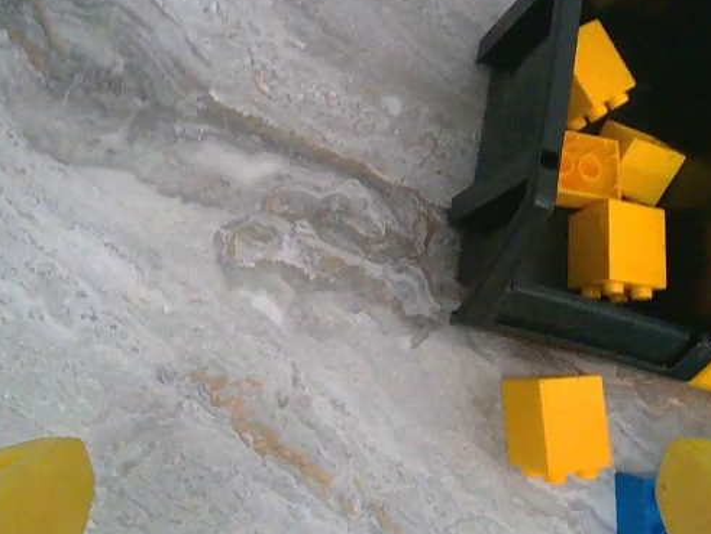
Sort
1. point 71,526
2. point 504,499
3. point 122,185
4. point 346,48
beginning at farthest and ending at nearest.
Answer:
point 346,48 → point 504,499 → point 122,185 → point 71,526

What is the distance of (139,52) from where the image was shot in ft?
0.809

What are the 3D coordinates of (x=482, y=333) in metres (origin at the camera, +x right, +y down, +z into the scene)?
(0.060, 0.031, 0.267)

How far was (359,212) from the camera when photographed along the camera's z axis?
26.1 centimetres

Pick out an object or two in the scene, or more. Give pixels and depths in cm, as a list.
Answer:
- black container [519,155]: 21.3 cm

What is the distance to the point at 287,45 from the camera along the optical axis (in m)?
0.266

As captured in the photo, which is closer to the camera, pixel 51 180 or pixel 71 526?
pixel 71 526

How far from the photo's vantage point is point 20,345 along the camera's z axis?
21.4 cm

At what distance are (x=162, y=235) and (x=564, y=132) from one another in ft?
0.532

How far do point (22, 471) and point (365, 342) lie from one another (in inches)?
7.07

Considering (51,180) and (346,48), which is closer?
(51,180)

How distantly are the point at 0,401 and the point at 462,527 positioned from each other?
0.192 metres

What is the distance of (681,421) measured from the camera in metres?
0.289

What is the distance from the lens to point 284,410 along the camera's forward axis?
23.6 centimetres

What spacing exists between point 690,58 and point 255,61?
225 millimetres

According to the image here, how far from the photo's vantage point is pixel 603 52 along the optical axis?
0.899ft

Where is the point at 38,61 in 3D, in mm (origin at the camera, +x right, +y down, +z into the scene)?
(-131, -85, 234)

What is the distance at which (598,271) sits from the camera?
25.9 centimetres
